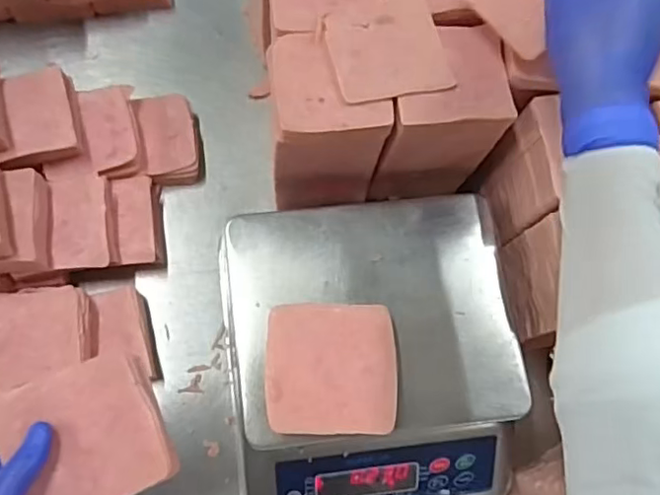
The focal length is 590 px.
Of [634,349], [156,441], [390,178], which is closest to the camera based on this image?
[634,349]

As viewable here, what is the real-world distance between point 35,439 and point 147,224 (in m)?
0.26

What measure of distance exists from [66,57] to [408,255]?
45.3 cm

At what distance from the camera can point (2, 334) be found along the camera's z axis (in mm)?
504

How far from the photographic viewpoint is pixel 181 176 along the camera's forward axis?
61.6 centimetres

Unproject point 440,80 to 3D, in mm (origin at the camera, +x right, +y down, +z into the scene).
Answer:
(84, -129, 465)

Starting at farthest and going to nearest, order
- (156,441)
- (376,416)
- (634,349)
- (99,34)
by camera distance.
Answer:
(99,34), (376,416), (156,441), (634,349)

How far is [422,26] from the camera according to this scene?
0.47m

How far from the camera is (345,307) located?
445mm

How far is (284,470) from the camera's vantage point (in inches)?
18.73

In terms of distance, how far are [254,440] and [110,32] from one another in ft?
1.65

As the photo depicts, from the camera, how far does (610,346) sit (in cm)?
31.4

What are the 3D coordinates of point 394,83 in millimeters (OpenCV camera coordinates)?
(49, -126, 462)

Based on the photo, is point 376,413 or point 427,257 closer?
point 376,413

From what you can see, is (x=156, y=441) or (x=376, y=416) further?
(x=376, y=416)

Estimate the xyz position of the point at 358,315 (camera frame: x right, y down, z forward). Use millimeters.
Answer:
(21, 50, 443)

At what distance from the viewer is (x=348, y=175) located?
533 mm

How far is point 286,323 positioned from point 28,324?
247 millimetres

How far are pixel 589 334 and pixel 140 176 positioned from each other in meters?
0.43

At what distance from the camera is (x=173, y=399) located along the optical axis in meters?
0.55

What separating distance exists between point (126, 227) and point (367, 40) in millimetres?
286

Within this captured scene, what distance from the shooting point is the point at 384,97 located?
0.46 m

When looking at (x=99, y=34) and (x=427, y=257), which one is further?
(x=99, y=34)
